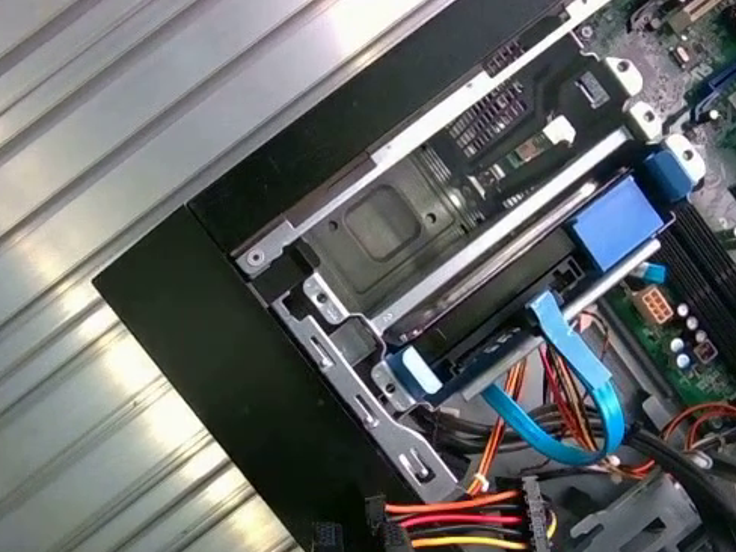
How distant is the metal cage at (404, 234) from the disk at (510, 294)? 0.16 m
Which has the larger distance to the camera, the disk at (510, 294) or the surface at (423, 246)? the surface at (423, 246)
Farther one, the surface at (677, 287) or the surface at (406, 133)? the surface at (677, 287)
